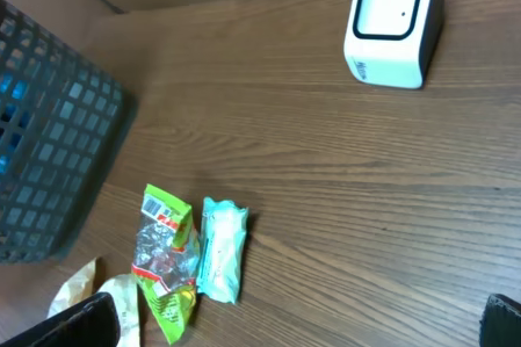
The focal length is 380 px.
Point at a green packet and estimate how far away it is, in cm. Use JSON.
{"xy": [167, 245], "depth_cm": 47.2}
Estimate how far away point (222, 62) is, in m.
0.628
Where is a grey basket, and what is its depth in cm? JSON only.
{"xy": [30, 111], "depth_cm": 54.9}
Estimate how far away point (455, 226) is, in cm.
36.8
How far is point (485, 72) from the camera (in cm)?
40.1
